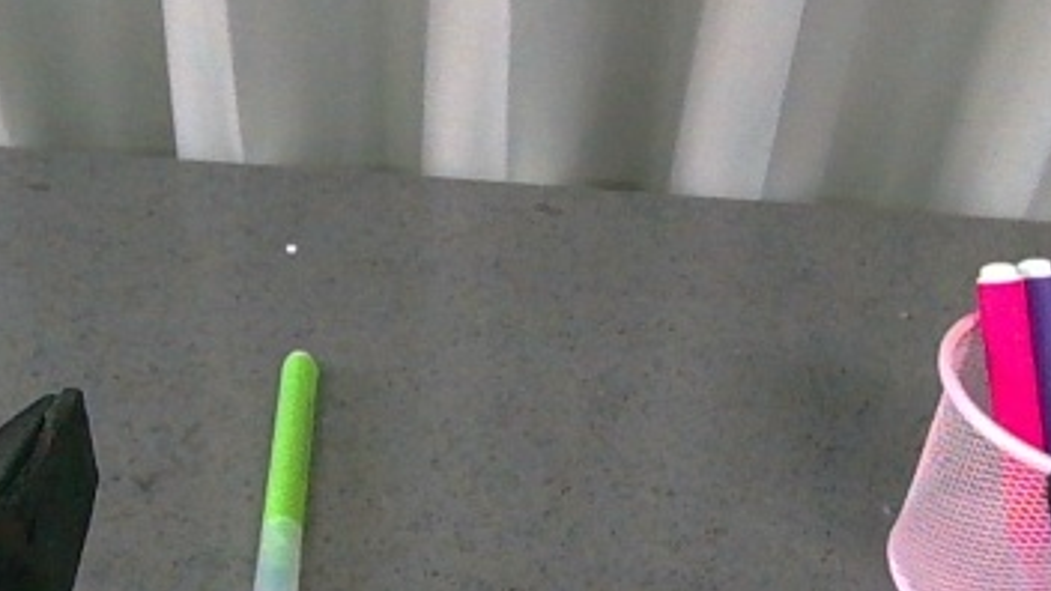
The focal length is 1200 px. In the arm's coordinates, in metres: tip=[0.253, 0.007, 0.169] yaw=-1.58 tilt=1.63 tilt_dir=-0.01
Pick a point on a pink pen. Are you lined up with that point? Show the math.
Pink pen: at (1010, 359)
Spot straight below the gripper: below the image
Gap right in the image ≈ 0.175 m
Gap up in the image ≈ 0.236 m
Image right, in the arm's axes = (cos(yaw), sin(yaw)) = (cos(-1.58), sin(-1.58)) = (-0.009, -1.000)
Image up, in the arm's axes = (-sin(yaw), cos(yaw)) = (1.000, -0.009)
Move = gap right × image right + gap up × image up = 0.175 × (-0.009, -1.000) + 0.236 × (1.000, -0.009) = (0.234, -0.177) m
New position = tip + move = (0.253, 0.007) + (0.234, -0.177) = (0.487, -0.170) m
Length of the move = √(0.234² + (-0.177)²) = 0.293 m
Lined up (within 0.02 m)? 0.293 ≥ 0.02, so no
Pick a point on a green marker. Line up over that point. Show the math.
Green marker: at (282, 482)
Spot straight below the gripper: below the image
Gap right in the image ≈ -0.068 m
Gap up in the image ≈ 0.280 m
Image right, in the arm's axes = (cos(yaw), sin(yaw)) = (cos(-1.58), sin(-1.58)) = (-0.009, -1.000)
Image up, in the arm's axes = (-sin(yaw), cos(yaw)) = (1.000, -0.009)
Move = gap right × image right + gap up × image up = -0.068 × (-0.009, -1.000) + 0.280 × (1.000, -0.009) = (0.281, 0.065) m
New position = tip + move = (0.253, 0.007) + (0.281, 0.065) = (0.534, 0.072) m
Length of the move = √(0.281² + 0.065²) = 0.288 m
Already lined up (within 0.02 m)? 0.288 ≥ 0.02, so no
